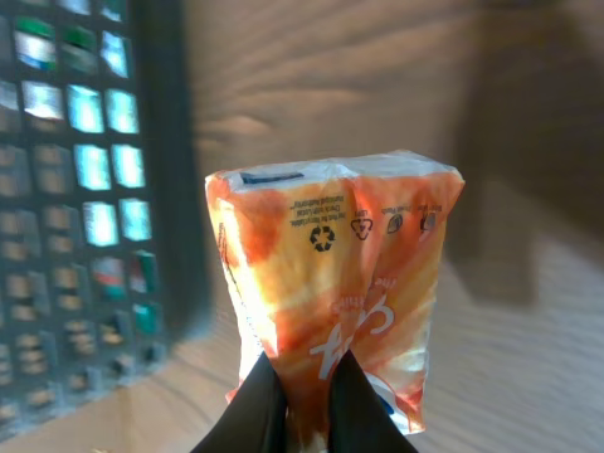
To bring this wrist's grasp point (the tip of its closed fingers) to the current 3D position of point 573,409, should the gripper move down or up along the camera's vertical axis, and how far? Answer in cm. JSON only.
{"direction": "down", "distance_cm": 2.0}

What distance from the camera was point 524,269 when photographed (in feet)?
0.414

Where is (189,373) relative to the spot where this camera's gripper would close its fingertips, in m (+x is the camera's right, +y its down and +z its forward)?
(-0.108, 0.108, 0.299)

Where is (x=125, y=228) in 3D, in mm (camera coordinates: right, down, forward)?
(-117, 1, 270)

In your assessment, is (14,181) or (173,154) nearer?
(14,181)

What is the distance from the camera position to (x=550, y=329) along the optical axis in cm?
12.2

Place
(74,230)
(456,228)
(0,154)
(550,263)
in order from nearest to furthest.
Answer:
(550,263)
(456,228)
(0,154)
(74,230)

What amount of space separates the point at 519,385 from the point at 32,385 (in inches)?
10.10

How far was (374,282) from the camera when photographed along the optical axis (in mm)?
92

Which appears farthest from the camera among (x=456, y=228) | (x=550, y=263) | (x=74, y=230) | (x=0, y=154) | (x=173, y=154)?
(x=173, y=154)

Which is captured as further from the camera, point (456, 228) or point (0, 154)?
point (0, 154)

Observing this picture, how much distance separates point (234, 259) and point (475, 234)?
9.4cm

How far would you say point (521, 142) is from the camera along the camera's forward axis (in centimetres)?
12.2

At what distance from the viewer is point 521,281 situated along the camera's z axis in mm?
127

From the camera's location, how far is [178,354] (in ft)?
1.346

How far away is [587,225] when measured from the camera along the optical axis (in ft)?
0.364

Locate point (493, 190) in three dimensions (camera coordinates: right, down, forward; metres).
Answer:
(0.061, -0.011, 0.130)

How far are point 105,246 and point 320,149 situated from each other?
158 mm

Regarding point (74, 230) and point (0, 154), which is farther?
point (74, 230)

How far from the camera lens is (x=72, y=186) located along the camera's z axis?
24.6 cm

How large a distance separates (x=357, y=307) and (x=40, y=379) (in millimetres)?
243

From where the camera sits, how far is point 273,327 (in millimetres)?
76

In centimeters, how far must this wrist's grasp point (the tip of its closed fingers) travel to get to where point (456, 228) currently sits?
8.0

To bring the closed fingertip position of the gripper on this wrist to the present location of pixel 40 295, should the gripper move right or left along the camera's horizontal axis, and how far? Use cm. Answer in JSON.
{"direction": "left", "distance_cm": 15.2}

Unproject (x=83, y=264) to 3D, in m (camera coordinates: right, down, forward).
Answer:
(-0.136, 0.024, 0.252)

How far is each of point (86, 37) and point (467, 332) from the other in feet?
0.879

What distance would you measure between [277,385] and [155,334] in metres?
0.238
